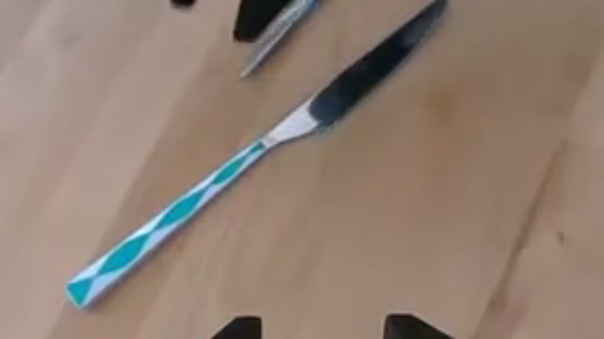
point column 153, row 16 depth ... 414 mm.
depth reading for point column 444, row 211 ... 297 mm.
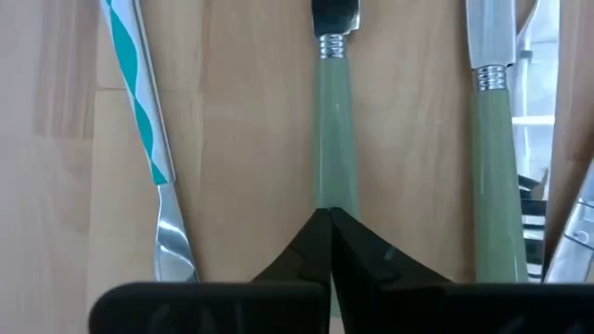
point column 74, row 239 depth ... 93 mm.
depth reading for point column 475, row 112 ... 79 mm.
